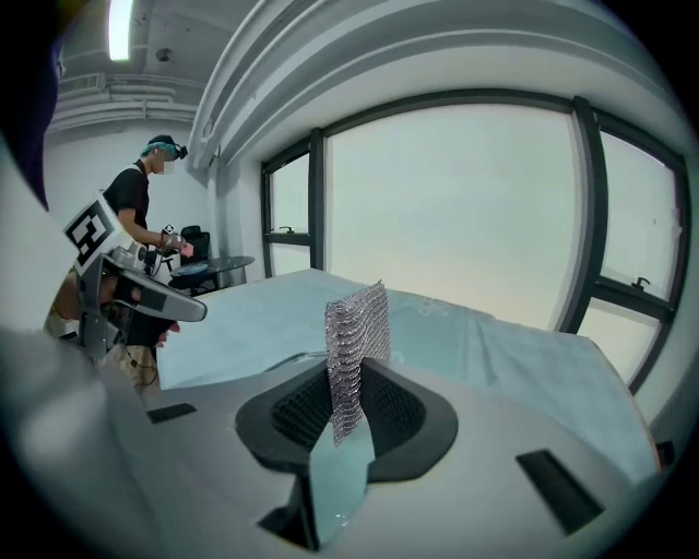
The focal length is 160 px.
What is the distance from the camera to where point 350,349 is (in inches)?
3.41

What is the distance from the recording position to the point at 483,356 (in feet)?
0.926

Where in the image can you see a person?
(141,201)

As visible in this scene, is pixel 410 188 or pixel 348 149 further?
pixel 348 149

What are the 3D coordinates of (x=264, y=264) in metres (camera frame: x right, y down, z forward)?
(-1.046, -0.157, 1.949)

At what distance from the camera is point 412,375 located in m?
0.075

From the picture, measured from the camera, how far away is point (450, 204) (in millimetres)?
724

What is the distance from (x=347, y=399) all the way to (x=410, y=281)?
0.943 m

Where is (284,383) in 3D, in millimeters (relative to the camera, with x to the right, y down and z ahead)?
(-30, 50, 67)

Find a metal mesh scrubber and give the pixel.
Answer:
(357, 334)

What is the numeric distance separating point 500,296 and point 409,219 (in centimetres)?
64.0

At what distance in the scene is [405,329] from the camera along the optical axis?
40.5 centimetres

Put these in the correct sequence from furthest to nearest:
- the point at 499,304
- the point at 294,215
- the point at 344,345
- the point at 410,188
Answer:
the point at 294,215 > the point at 410,188 > the point at 499,304 > the point at 344,345

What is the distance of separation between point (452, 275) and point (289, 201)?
154.3 cm

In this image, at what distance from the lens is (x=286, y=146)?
1.299m

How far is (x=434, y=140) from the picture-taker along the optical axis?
26.58 inches

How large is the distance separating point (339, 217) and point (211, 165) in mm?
2168

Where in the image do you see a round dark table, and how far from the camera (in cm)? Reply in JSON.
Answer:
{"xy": [213, 264], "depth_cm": 126.4}

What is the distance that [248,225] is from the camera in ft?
5.536

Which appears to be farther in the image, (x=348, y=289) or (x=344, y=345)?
(x=348, y=289)
